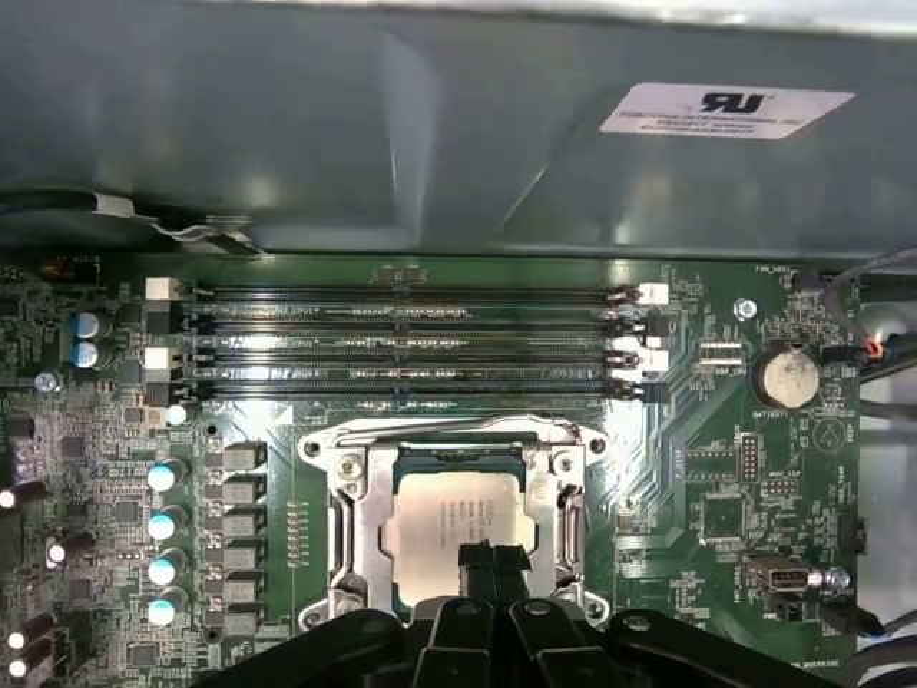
Q1. Could you tell me the width of the round coin battery at pixel x=785, y=376?
A1. Around 24 millimetres.

Q2. how far is it the cpu at pixel x=446, y=515 to the green motherboard at pixel x=688, y=473
A2. Around 86 millimetres.

Q3. Say the depth of the cpu at pixel x=446, y=515.
A3. Around 181 millimetres.

